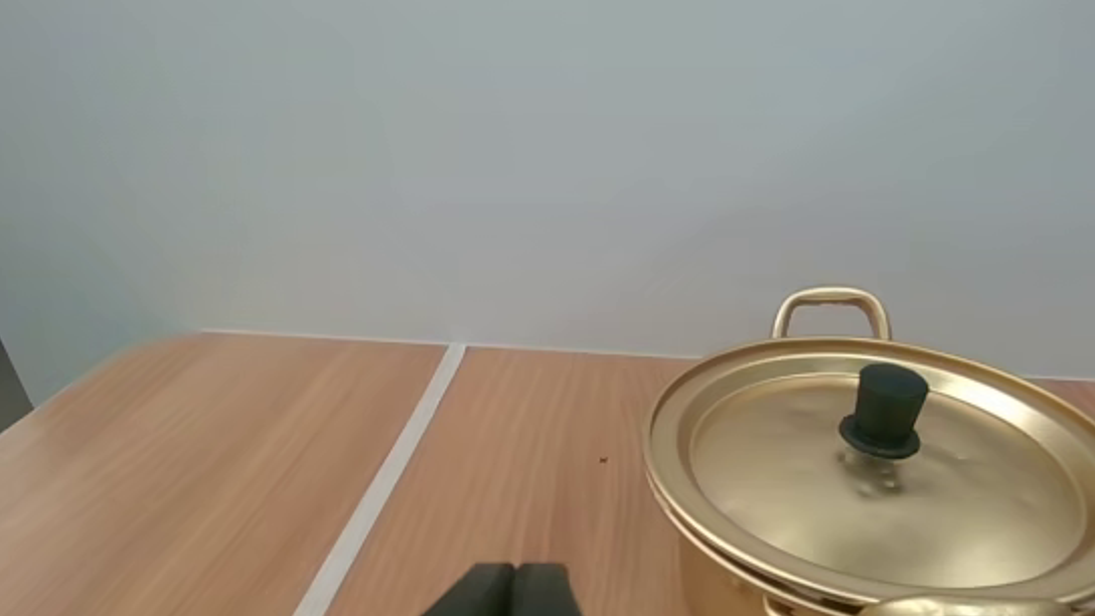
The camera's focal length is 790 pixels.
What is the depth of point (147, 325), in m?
0.532
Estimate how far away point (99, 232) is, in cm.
49.8
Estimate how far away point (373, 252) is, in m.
0.485
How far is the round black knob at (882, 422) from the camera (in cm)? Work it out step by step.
Actual size ≈ 3.3 cm
Endpoints: (874, 456), (897, 364)
Apparent size = √((897 − 874)² + (456 − 364)²) = 95 px
Depth = focal length × actual size ÷ apparent size = 790 × 3.3 ÷ 95 = 27.4 cm
